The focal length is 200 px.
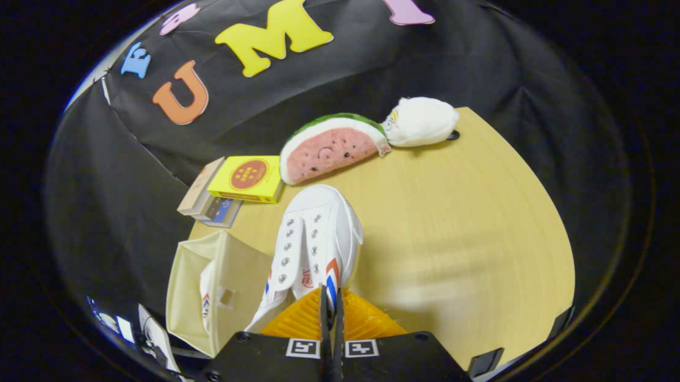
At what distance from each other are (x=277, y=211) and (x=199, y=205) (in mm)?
249

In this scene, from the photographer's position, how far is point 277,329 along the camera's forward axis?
74 millimetres

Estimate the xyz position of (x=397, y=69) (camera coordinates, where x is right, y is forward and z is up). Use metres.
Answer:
(0.196, 0.521, 0.481)

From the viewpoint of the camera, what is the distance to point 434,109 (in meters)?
0.323

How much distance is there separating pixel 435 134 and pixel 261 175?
1.373 feet

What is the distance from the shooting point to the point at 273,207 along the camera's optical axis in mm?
449

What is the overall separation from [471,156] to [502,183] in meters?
0.099

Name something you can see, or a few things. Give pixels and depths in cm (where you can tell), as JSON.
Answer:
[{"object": "watermelon-slice plush", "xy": [330, 145]}, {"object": "wooden table", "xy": [461, 234], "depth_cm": 23.3}, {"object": "white plush", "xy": [421, 121], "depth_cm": 33.3}, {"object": "white canvas shoe", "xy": [314, 246]}, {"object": "yellow box", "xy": [247, 178], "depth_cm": 47.7}, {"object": "beige fabric storage box", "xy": [202, 294]}]

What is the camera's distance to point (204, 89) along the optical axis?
1.731 feet

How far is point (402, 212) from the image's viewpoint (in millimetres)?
307

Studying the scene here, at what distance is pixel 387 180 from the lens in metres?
0.375

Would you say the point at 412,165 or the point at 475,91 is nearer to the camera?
the point at 412,165

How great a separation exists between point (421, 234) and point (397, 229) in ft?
0.127

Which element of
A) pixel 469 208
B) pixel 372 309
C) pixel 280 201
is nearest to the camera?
pixel 372 309

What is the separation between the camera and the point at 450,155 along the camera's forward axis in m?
0.355

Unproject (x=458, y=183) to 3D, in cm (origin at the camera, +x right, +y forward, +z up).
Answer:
(20.7, 30.1, 1.8)

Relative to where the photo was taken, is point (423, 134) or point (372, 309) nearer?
point (372, 309)

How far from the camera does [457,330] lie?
0.433ft
